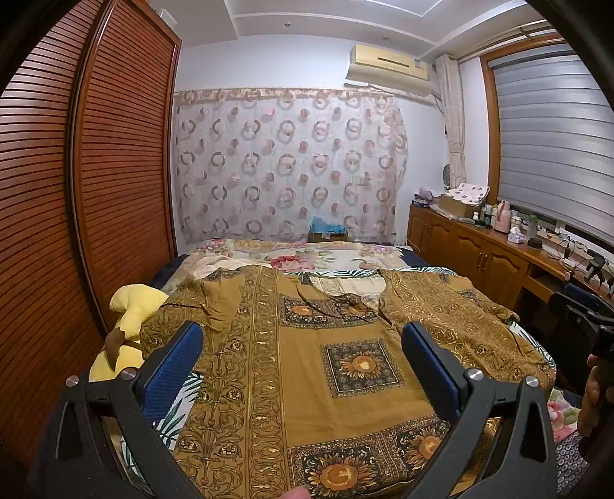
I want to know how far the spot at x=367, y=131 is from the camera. roughly 1.98m
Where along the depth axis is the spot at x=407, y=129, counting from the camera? roughly 1.99m
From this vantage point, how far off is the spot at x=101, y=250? roughly 0.63m
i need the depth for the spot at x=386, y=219 roughly 2.27m
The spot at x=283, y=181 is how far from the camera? roughly 2.11m
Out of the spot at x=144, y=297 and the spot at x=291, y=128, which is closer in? the spot at x=144, y=297
